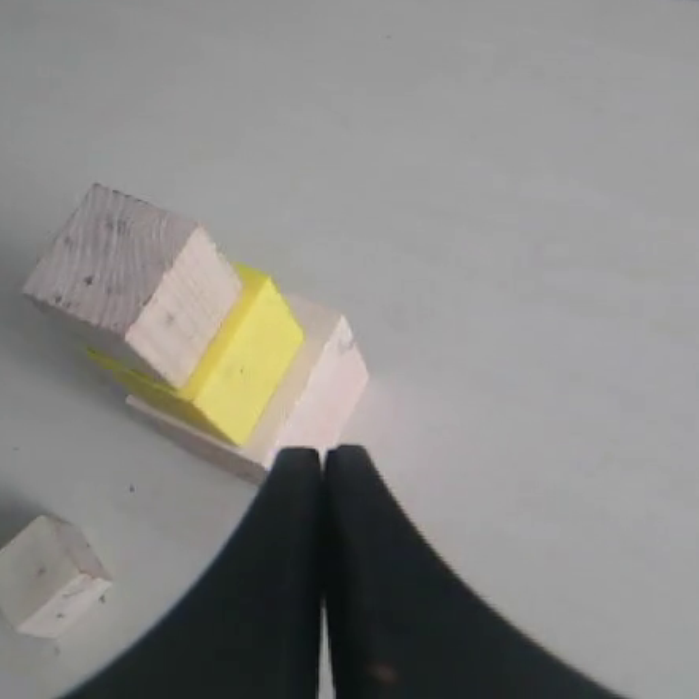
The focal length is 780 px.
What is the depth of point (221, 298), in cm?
30.2
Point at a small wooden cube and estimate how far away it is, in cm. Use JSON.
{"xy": [46, 579], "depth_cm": 38.2}
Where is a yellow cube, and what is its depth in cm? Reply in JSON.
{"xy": [236, 378], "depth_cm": 32.0}
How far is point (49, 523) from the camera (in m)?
0.395
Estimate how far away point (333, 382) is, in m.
0.385
